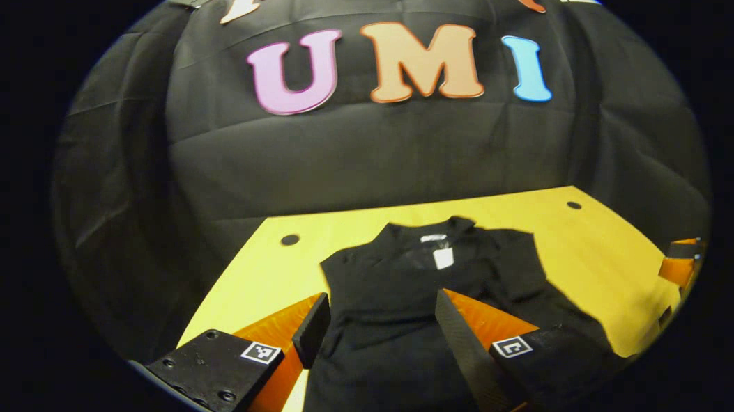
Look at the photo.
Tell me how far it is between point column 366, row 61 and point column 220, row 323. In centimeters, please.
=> Roughly 74.4 centimeters.
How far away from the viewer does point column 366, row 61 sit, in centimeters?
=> Roughly 47.6 centimeters.
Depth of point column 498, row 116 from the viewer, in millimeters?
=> Roughly 516 millimeters.
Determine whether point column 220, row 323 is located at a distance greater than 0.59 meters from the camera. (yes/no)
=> No.
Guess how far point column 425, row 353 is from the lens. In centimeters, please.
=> Roughly 20.1 centimeters.
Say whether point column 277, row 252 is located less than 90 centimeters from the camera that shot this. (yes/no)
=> Yes.
